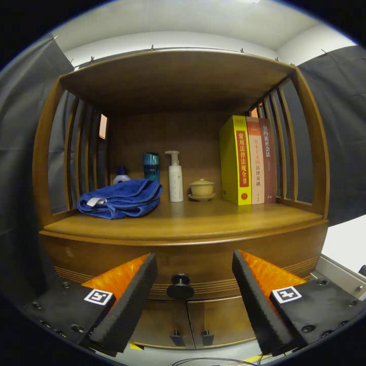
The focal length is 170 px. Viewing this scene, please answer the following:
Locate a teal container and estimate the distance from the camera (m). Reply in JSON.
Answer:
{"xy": [150, 166], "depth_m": 0.519}

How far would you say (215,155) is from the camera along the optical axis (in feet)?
1.90

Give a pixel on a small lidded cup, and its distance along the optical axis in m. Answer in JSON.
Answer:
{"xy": [202, 189], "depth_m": 0.502}

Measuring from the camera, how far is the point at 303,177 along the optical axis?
2.634 ft

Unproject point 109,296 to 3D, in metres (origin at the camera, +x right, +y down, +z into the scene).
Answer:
(-0.042, 0.069, 0.063)

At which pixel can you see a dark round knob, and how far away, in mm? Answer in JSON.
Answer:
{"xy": [180, 287], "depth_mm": 183}

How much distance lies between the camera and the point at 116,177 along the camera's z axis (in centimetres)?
52.7

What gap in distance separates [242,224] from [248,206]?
14.8 cm

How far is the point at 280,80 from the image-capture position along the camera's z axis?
31.1 centimetres

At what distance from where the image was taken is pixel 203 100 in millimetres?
493

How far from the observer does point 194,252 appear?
21.5 cm

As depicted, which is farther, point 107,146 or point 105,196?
point 107,146

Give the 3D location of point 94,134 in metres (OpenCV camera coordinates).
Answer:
(-0.282, -0.175, 0.454)

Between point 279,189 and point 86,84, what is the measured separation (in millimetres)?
628

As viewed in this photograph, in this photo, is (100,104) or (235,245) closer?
(235,245)

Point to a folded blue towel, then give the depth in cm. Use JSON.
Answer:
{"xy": [121, 199], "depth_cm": 33.7}

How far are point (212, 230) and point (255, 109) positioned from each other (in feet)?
1.73

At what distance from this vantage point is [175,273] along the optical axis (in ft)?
0.70

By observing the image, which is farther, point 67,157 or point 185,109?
point 185,109

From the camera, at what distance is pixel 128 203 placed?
329 mm

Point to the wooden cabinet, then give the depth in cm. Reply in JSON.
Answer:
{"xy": [307, 168], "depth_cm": 79.9}

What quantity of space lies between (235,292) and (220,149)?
1.646 feet

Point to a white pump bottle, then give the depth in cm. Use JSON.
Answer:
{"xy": [175, 178], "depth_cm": 53.6}
